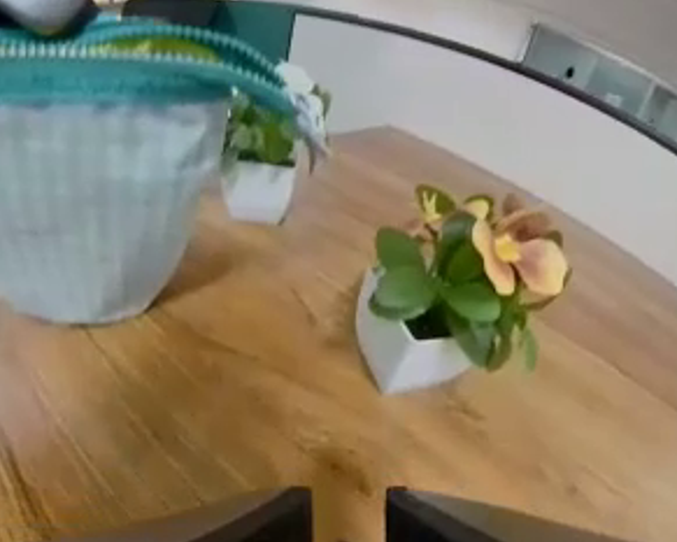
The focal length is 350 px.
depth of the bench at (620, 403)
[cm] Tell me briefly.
The depth of the bench at (620, 403) is 25.9 centimetres.

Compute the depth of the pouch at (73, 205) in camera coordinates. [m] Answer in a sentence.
The distance between the lens and the pouch at (73, 205) is 0.131 metres.

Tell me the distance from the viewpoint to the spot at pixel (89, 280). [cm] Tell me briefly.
The spot at pixel (89, 280) sits 17.2 centimetres from the camera.

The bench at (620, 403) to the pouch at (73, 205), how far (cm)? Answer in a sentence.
The segment joining the bench at (620, 403) and the pouch at (73, 205) has a length of 42.4 centimetres.

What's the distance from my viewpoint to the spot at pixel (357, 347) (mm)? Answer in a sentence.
In this image, the depth of the spot at pixel (357, 347) is roughly 250 millimetres.

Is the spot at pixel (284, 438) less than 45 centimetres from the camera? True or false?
True

